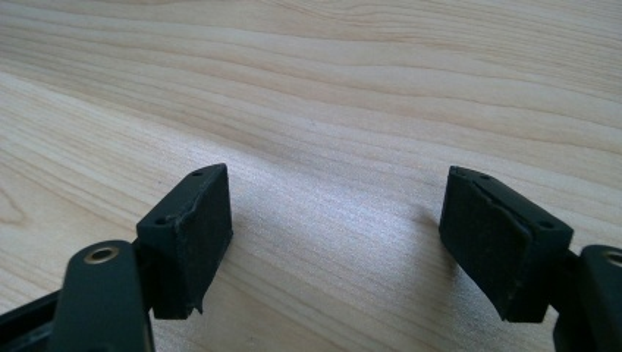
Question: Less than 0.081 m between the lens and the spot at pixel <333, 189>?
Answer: no

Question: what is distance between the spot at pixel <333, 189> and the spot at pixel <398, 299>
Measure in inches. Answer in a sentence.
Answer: The distance of the spot at pixel <333, 189> from the spot at pixel <398, 299> is about 1.6 in.

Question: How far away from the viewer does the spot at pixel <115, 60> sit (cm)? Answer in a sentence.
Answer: The spot at pixel <115, 60> is at a depth of 14.2 cm.

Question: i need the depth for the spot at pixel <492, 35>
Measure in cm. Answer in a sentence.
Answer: The spot at pixel <492, 35> lies at roughly 15.3 cm from the camera.

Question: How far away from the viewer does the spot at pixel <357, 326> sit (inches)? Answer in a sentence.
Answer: From the lens, the spot at pixel <357, 326> is about 3.7 in away.

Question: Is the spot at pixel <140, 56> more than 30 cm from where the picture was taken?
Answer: no

